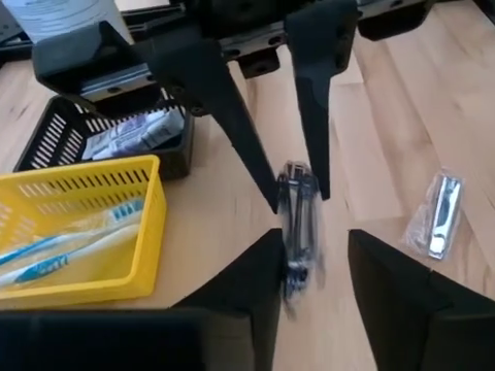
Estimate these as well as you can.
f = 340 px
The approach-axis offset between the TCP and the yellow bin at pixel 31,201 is 18.1 cm.
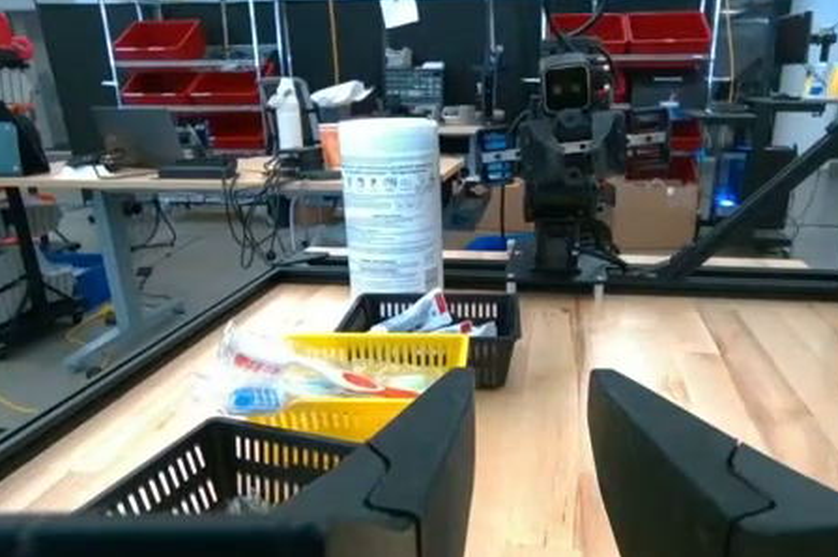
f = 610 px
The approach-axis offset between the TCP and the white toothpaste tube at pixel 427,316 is 39.9 cm.
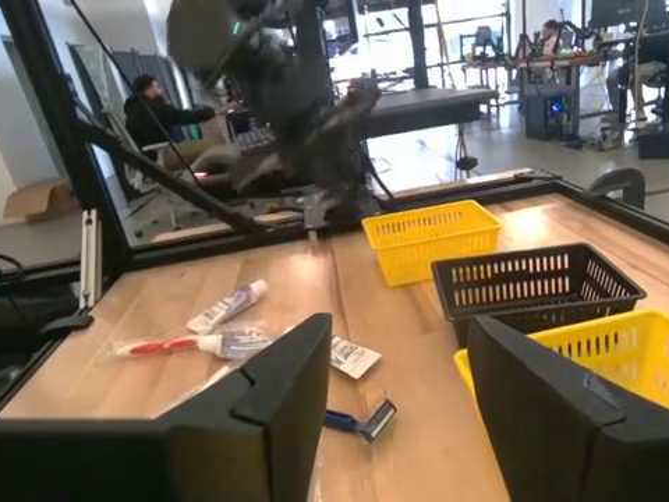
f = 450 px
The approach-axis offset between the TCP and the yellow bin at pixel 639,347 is 18.2 cm.
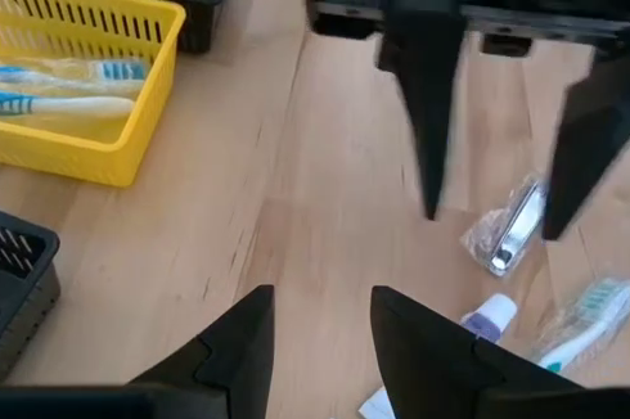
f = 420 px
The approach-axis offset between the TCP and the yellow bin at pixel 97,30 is 19.3 cm.
